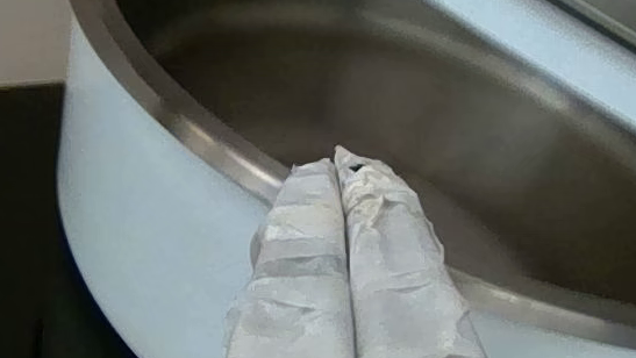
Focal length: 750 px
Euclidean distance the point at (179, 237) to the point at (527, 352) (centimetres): 11.0
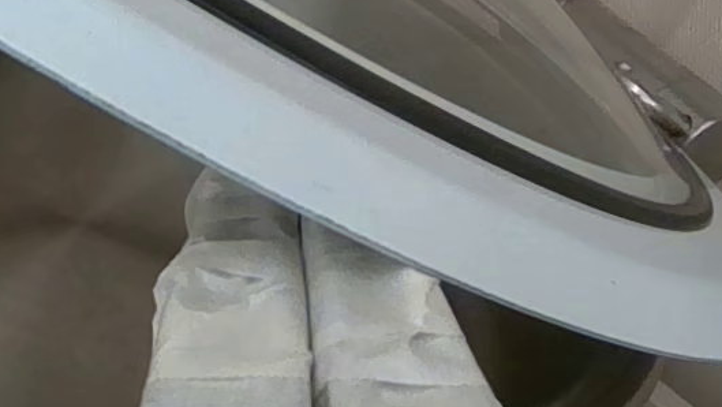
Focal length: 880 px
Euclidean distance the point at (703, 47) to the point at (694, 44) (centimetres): 0.4
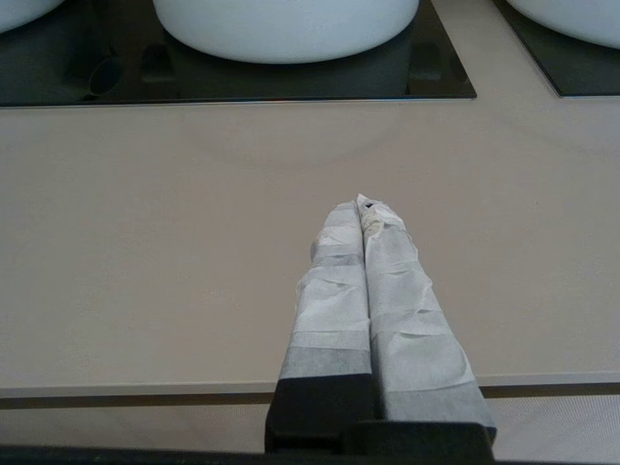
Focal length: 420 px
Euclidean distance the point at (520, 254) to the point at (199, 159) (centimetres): 23.6
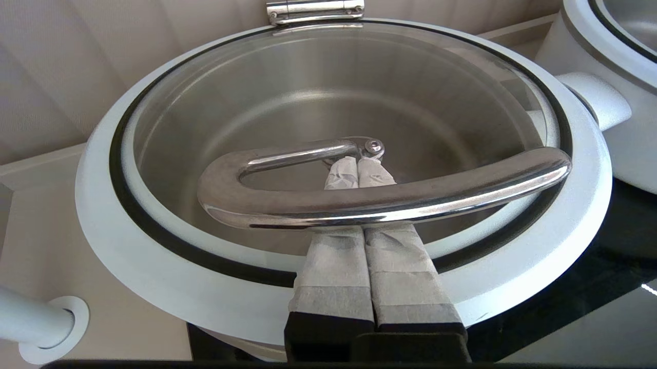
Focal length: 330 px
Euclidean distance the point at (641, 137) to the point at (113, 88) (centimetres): 55.4
